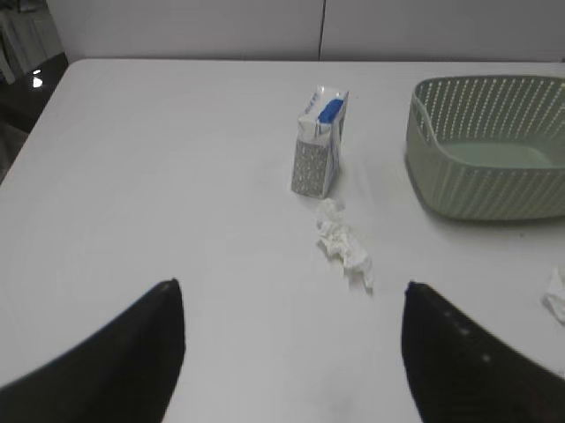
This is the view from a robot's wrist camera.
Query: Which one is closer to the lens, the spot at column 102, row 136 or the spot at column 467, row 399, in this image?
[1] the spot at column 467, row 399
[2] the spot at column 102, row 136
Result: 1
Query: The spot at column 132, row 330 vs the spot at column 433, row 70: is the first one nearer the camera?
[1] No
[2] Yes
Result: 2
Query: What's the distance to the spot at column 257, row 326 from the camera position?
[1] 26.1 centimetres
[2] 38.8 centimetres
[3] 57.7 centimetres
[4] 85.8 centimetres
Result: 2
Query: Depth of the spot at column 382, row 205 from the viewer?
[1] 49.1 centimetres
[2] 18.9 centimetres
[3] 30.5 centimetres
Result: 1
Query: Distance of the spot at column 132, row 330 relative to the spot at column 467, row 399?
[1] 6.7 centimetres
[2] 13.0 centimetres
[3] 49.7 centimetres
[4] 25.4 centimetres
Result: 1
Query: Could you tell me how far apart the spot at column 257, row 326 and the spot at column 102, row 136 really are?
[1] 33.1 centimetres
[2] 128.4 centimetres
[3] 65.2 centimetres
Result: 1
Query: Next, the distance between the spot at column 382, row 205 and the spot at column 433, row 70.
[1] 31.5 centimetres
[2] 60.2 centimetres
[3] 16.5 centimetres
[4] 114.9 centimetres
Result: 1
